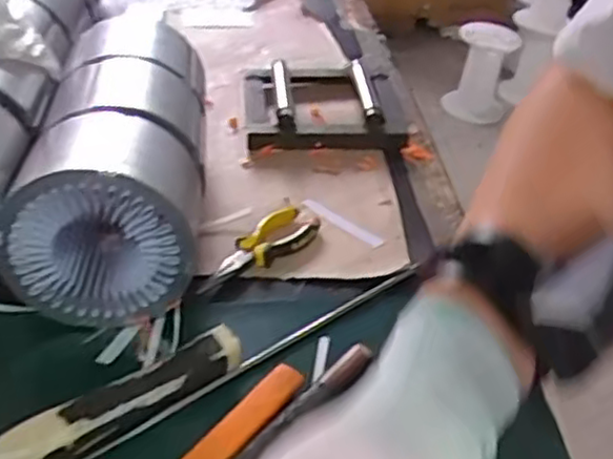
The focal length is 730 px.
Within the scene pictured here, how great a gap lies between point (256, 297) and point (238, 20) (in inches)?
31.64

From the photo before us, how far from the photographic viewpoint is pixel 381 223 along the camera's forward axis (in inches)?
32.22

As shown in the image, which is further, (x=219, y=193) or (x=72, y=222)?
(x=219, y=193)

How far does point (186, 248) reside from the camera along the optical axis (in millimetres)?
630

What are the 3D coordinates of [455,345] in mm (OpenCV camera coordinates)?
(57, 44, 279)

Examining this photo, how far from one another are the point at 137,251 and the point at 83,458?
0.553ft

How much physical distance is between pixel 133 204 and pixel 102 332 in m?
0.134

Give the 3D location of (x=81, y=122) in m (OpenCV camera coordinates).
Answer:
(-0.203, -0.097, 0.672)

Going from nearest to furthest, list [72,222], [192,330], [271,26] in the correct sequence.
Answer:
[72,222], [192,330], [271,26]

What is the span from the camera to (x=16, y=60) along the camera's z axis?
0.807 meters

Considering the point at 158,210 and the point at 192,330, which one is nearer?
the point at 158,210

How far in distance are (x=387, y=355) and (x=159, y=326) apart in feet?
1.352

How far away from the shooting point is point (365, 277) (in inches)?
29.09

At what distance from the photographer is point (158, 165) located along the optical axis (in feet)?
2.303

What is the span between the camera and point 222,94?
1138 mm

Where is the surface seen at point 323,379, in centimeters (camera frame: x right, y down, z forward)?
(1.4, 12.3, 60.7)

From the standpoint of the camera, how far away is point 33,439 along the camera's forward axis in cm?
53.7

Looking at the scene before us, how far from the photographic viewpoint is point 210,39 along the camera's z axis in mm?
1281

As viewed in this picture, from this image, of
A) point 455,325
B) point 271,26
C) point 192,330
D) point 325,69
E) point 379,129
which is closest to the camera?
point 455,325

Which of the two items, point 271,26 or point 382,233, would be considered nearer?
point 382,233

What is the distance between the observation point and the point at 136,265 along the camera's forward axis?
63.6 centimetres

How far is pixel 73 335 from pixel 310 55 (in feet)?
2.195

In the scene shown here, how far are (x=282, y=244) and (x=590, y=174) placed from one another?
46.5 cm
